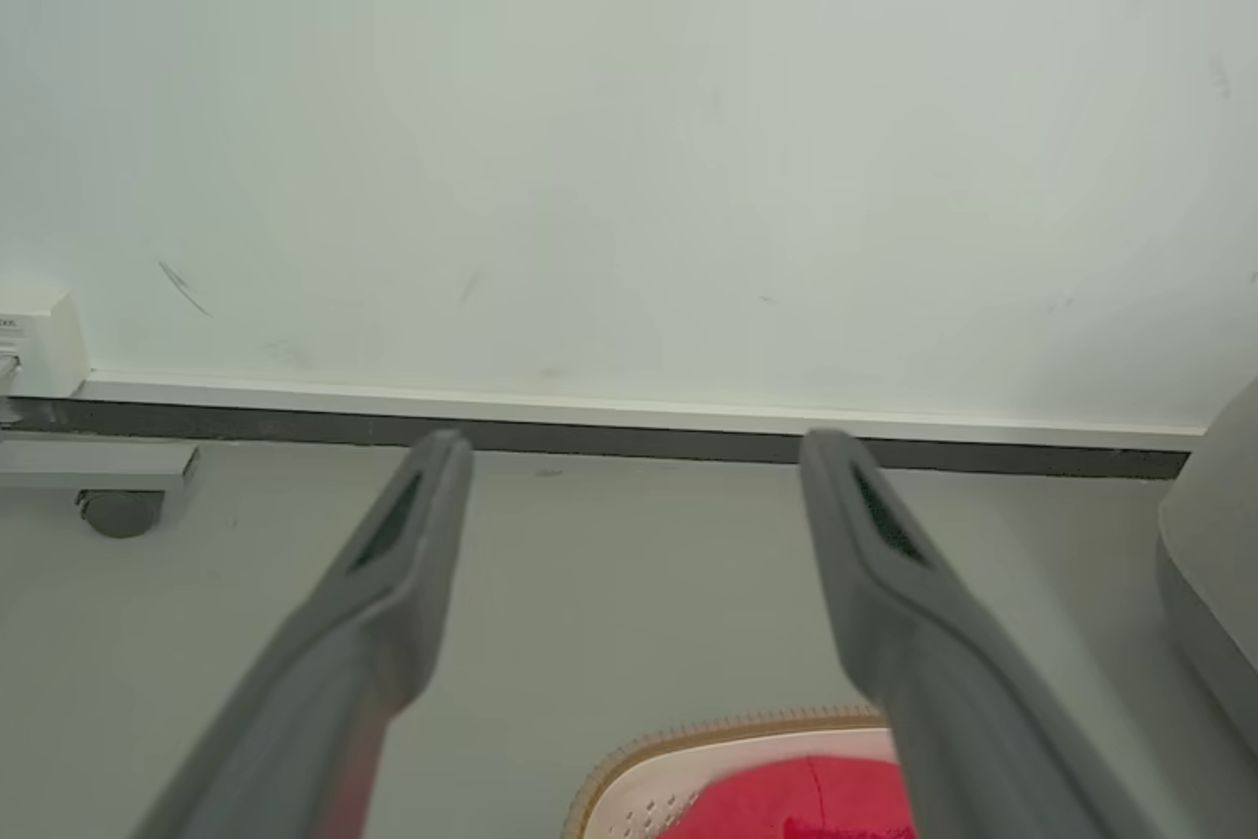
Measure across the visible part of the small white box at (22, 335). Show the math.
Actual size: about 9.8 cm
Opposite edges: (11, 290), (38, 396)
Size in pixels = sqrt((38 - 11)^2 + (396 - 290)^2) = 109 px
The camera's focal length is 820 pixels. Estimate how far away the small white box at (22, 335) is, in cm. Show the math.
Depth = focal length * actual size / size in pixels = 820 * 9.8 / 109 = 73.7 cm
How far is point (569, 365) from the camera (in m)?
0.809
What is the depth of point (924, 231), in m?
0.745
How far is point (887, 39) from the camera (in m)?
0.649
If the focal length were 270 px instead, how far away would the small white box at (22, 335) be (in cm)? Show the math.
Depth = focal length * actual size / size in pixels = 270 * 9.8 / 109 = 24.3 cm
